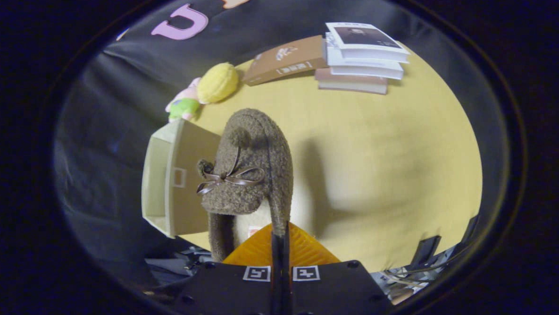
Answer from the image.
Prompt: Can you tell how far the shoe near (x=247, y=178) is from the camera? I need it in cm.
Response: The shoe near (x=247, y=178) sits about 11.7 cm away.

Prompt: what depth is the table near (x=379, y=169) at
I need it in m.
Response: Looks like 0.238 m.

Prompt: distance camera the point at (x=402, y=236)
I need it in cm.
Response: Looks like 18.1 cm.

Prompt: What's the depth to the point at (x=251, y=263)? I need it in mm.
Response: That's 72 mm.

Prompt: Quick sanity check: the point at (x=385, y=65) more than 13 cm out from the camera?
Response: yep

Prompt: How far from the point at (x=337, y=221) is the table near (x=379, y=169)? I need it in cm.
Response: 13.3 cm or so.

